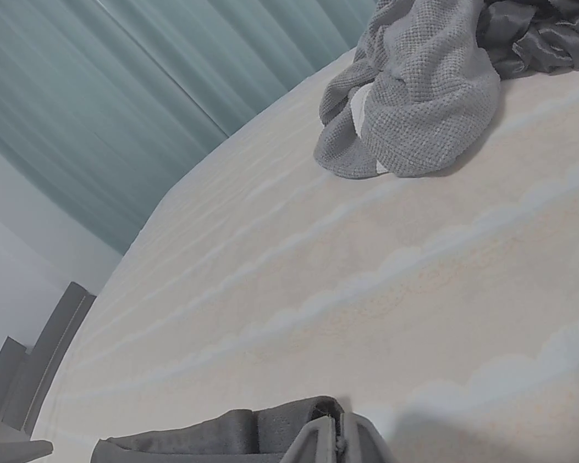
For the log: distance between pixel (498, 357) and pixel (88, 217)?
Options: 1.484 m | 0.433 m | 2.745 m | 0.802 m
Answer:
2.745 m
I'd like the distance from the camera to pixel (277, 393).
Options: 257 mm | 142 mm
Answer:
142 mm
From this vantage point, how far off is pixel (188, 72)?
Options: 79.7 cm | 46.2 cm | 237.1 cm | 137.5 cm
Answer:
137.5 cm
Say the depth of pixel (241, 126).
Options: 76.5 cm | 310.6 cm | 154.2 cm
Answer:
154.2 cm
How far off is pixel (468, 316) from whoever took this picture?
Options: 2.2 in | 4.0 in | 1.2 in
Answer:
4.0 in
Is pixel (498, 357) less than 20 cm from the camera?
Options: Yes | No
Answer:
Yes
